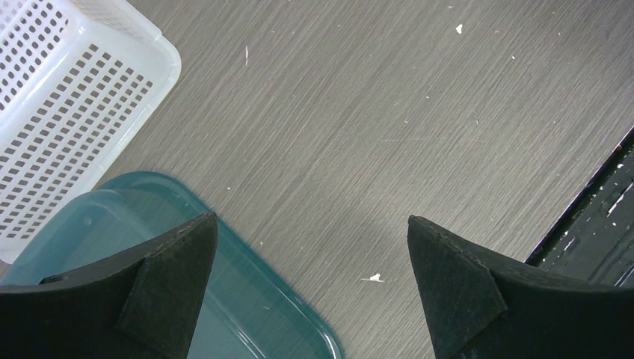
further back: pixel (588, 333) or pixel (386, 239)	pixel (386, 239)
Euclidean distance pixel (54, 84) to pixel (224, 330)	11.7 inches
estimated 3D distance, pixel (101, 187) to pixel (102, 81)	4.8 inches
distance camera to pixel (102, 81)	13.5 inches
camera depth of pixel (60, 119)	13.2 inches
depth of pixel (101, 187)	14.9 inches
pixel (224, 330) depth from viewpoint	12.9 inches
